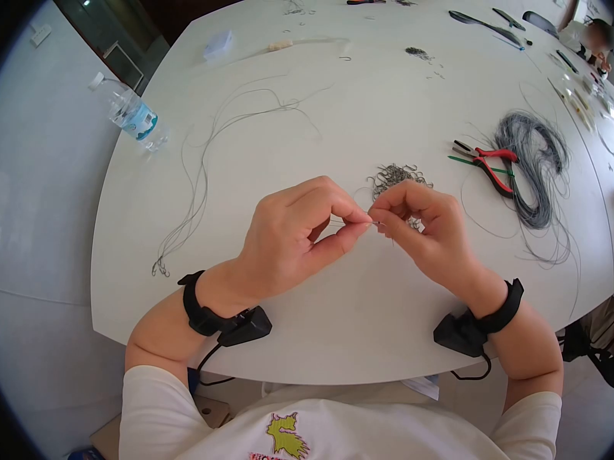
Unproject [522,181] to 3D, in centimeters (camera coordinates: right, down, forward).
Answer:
(32.8, -7.6, 24.0)

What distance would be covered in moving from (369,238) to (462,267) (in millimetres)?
132

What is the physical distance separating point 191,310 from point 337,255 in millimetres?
152

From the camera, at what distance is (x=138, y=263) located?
328 millimetres

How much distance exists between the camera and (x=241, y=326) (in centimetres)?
23.9

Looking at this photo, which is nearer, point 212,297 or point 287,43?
point 212,297

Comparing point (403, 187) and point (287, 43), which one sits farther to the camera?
point (287, 43)

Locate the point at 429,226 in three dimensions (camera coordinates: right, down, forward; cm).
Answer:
(10.5, -0.3, 18.4)

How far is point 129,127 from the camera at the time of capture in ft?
0.929

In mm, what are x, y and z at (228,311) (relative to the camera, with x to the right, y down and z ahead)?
(-74, 76, 203)

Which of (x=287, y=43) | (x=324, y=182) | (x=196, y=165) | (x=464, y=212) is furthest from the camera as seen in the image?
(x=287, y=43)

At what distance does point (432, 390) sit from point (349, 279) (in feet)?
0.915

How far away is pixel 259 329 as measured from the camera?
240 millimetres

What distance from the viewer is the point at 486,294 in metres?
0.168

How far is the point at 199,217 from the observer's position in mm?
324

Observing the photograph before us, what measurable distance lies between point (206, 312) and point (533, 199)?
46.0cm

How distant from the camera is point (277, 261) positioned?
170 mm

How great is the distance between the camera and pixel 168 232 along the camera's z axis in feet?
1.079

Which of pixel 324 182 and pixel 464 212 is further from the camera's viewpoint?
pixel 464 212

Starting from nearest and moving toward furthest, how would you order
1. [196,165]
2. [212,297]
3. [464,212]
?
[212,297] → [464,212] → [196,165]

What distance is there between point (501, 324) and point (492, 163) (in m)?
0.227

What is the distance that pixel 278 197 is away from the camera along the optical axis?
0.175 metres

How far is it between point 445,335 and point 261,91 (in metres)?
0.451
